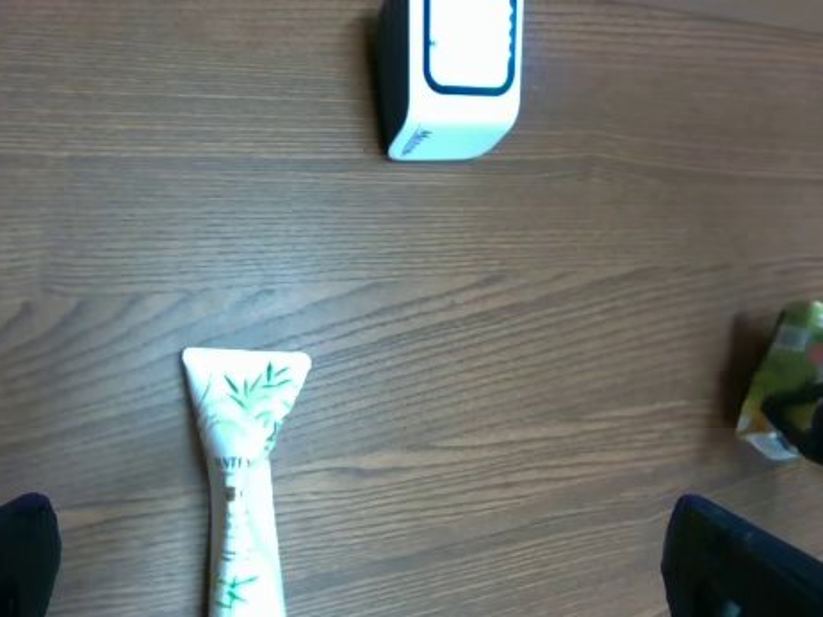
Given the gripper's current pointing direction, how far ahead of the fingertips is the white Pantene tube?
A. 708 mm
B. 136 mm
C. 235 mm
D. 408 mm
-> C. 235 mm
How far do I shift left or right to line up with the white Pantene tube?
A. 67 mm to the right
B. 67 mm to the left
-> B. 67 mm to the left
